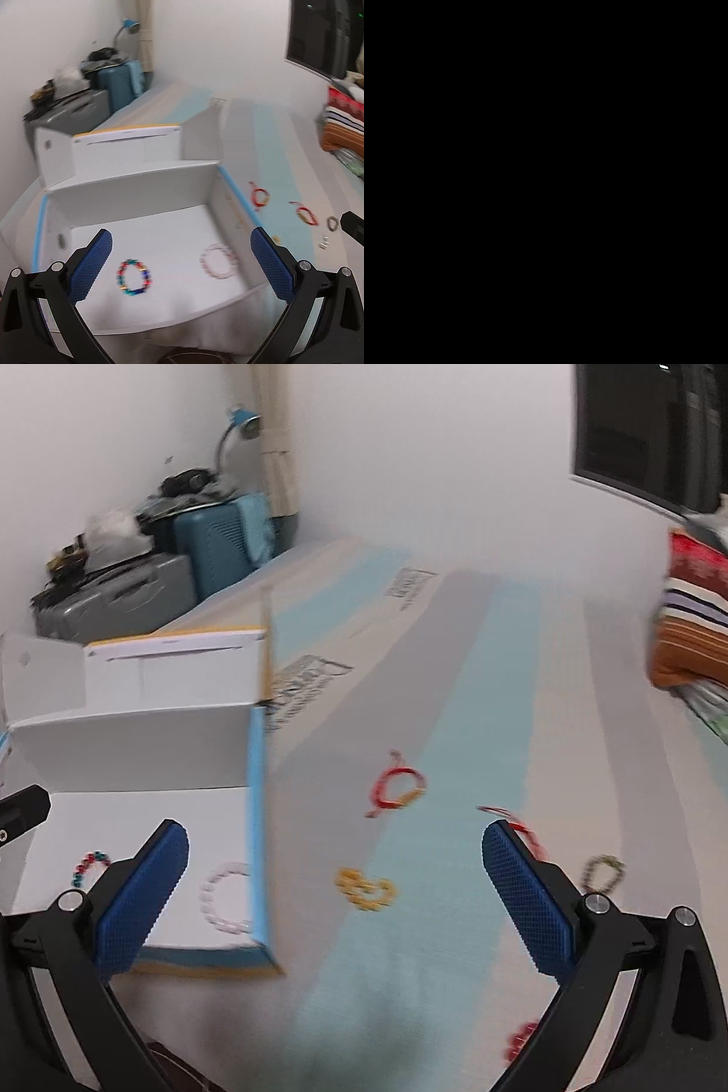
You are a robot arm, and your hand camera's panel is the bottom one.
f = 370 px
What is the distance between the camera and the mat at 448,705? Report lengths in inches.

22.8 in, roughly.

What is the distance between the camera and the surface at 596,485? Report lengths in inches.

30.7 in, roughly.

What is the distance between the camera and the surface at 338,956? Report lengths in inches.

10.8 in, roughly.

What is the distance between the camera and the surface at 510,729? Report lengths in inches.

21.2 in, roughly.

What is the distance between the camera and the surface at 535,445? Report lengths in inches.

31.1 in, roughly.

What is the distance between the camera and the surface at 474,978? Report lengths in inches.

10.1 in, roughly.

